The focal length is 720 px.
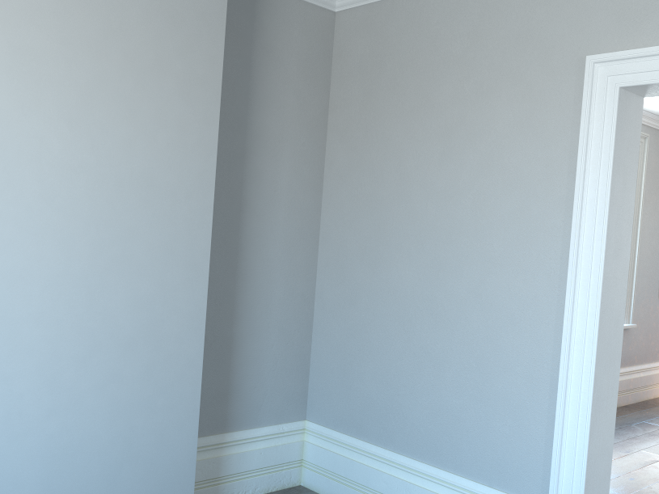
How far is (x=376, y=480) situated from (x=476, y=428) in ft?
2.19

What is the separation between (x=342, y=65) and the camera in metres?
3.96

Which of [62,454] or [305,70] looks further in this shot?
[305,70]

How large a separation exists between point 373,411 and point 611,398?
47.6 inches

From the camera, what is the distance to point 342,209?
3.92 metres

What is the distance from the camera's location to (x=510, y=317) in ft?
10.3

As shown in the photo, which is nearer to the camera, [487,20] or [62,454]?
[62,454]

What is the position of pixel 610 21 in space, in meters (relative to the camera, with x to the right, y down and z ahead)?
(1.11, -0.89, 2.87)

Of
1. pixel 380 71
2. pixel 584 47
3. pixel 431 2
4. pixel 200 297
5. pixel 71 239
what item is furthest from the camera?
pixel 380 71

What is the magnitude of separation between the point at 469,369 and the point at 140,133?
178 centimetres

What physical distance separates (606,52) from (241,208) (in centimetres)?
182

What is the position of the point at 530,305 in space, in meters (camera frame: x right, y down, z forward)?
(0.85, 0.25, 3.07)

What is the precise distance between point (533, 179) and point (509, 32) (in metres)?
0.67

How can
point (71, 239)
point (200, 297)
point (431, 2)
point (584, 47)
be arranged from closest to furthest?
1. point (71, 239)
2. point (584, 47)
3. point (200, 297)
4. point (431, 2)

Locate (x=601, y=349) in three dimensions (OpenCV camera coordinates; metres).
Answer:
(1.08, 0.41, 2.86)

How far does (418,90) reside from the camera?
3.56m

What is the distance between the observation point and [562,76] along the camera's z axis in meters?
3.00

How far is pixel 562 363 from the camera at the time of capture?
2.90 m

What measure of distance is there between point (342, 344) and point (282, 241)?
25.3 inches

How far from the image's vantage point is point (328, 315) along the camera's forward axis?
13.0 ft

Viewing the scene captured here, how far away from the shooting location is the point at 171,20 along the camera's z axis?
3.00m

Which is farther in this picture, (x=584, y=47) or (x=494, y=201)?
(x=494, y=201)

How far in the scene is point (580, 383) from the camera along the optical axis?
287cm
